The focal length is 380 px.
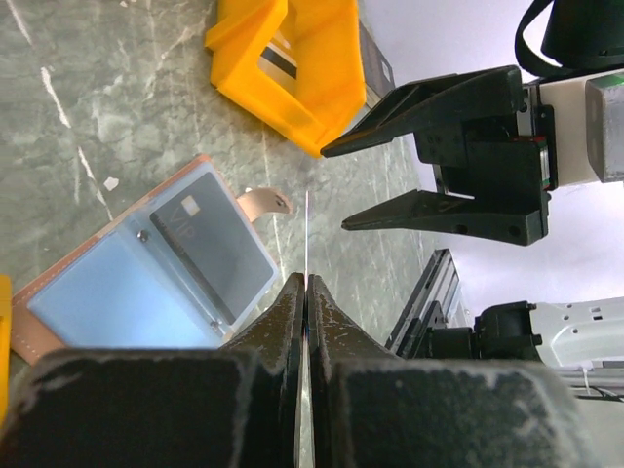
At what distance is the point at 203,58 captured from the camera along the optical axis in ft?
0.947

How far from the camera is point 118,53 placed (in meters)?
0.227

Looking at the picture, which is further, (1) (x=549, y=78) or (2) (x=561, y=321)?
(2) (x=561, y=321)

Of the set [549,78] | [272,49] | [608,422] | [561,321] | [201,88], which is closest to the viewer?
[549,78]

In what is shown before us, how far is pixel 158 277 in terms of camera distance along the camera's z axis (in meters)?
0.207

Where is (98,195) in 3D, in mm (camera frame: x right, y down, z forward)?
(-112, -22, 200)

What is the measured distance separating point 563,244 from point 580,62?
542mm

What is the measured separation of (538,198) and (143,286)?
0.224m

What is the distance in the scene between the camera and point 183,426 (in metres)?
0.035

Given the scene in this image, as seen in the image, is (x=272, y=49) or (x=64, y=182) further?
(x=272, y=49)

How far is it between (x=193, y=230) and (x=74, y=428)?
0.661 ft

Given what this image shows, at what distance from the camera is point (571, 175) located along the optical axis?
0.209 metres

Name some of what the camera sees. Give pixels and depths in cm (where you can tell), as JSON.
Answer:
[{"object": "card", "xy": [307, 229]}, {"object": "holder", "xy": [118, 293], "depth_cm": 18.7}]

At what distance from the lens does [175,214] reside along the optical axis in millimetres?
220

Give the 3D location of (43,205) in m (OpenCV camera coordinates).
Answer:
(-0.125, -0.015, 0.177)

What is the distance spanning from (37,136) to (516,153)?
25.1 centimetres

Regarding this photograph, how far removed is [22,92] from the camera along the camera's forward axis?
180mm

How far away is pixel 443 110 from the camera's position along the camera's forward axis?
217 millimetres
